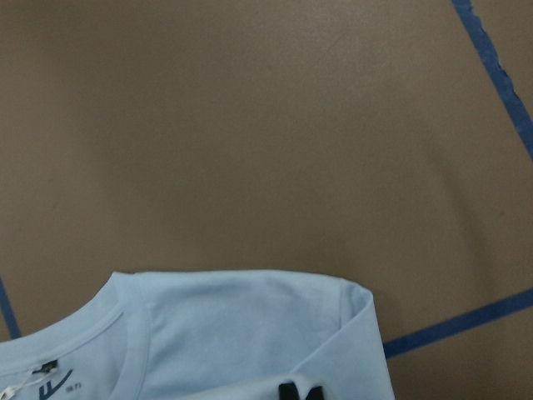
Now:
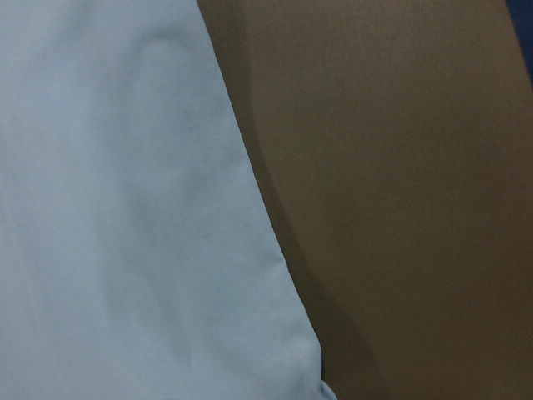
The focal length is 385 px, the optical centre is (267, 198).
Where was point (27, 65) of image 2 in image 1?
out of view
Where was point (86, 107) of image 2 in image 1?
out of view
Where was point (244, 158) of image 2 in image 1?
out of view
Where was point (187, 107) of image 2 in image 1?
out of view
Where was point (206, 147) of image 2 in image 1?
out of view
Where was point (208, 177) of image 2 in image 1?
out of view
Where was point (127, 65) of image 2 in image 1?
out of view
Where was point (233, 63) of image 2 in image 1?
out of view
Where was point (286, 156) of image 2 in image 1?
out of view
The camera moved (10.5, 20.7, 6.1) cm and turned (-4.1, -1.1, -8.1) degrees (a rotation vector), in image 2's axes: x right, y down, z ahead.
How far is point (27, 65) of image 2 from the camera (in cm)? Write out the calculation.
In image 1: out of view, so can't triangulate
Estimated depth: about 21.0 cm
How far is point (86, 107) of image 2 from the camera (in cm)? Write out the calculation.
In image 1: out of view, so can't triangulate
Estimated depth: about 20.4 cm
